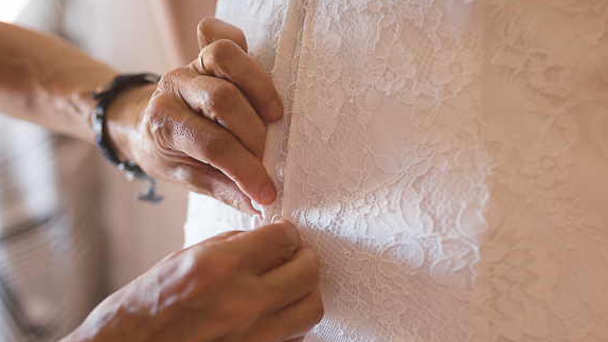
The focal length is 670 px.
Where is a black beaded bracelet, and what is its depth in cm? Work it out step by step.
Pixel: (104, 139)
Endpoints: (112, 79), (137, 198)
Size in pixels = sqrt((137 - 112)^2 + (198 - 79)^2) = 122 px
Real size ≈ 6.3 cm
Depth = focal length * real size / size in pixels = 670 * 6.3 / 122 = 34.6 cm
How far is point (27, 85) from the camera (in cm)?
38.4
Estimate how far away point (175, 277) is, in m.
0.233
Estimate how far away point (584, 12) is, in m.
0.244
